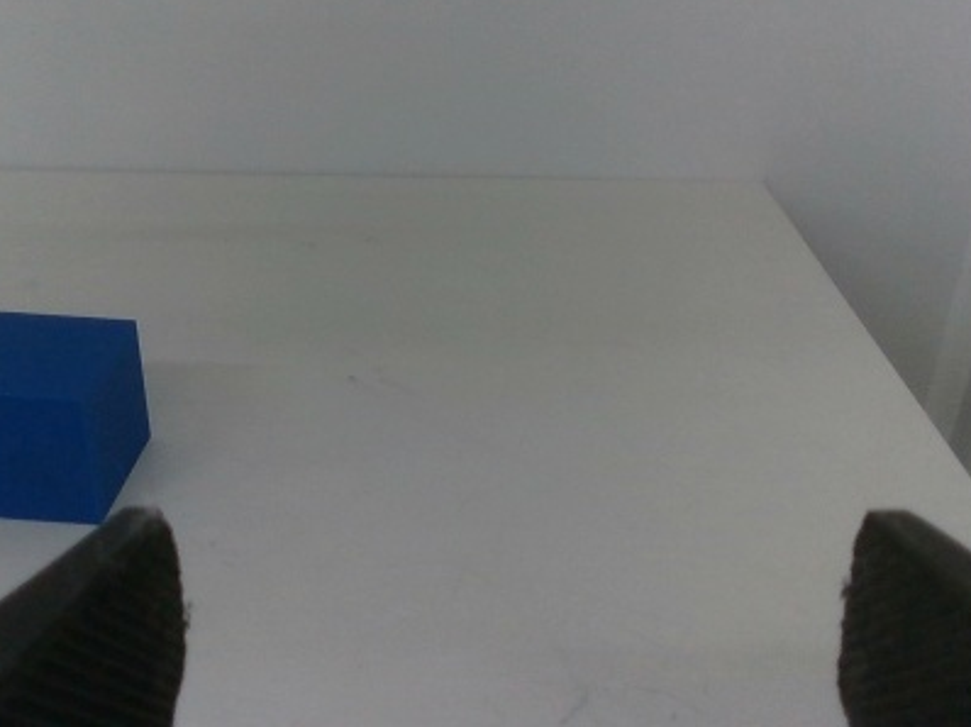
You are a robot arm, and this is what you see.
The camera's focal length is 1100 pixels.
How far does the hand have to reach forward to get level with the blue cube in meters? approximately 0.214 m
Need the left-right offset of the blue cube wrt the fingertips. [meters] left by 0.139 m
